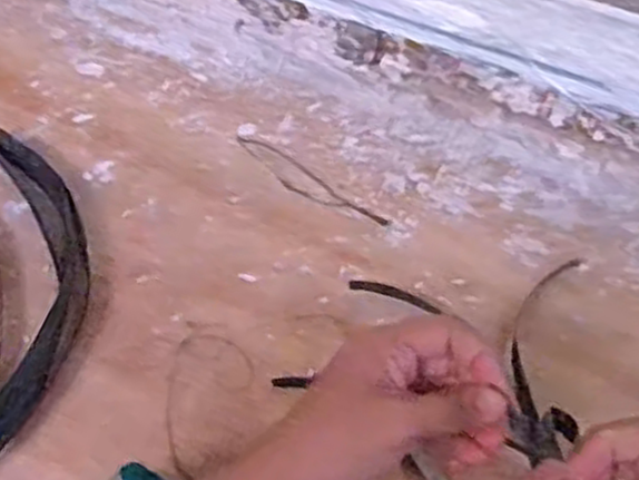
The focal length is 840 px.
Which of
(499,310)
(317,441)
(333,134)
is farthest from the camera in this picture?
(333,134)

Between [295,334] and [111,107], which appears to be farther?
[111,107]

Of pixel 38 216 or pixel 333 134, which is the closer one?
pixel 38 216

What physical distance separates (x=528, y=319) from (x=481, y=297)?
31 millimetres

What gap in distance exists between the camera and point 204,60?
0.673 m

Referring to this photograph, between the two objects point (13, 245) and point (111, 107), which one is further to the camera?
point (111, 107)

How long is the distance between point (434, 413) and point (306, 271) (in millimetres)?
181

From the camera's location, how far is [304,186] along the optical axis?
597 mm

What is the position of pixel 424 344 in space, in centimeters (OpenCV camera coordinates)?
(4.6, 4.8, 39.6)

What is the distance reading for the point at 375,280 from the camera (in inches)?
21.85

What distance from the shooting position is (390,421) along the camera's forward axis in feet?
1.286

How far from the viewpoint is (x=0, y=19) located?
68.2cm

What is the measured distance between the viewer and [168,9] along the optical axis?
70.3 cm

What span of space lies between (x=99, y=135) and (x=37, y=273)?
13.7 cm

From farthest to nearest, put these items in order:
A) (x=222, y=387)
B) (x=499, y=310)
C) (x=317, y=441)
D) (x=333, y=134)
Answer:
(x=333, y=134) → (x=499, y=310) → (x=222, y=387) → (x=317, y=441)

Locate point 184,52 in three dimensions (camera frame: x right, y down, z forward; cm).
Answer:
(-11.1, -15.3, 67.6)

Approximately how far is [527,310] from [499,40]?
0.205 m

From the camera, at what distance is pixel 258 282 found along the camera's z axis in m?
0.544

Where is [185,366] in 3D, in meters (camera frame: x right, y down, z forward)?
(-0.081, 0.077, 0.501)

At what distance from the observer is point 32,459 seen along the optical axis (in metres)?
0.450

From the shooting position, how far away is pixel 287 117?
2.101ft

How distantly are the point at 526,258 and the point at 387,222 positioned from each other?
0.298ft

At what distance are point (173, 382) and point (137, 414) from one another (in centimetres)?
3.0
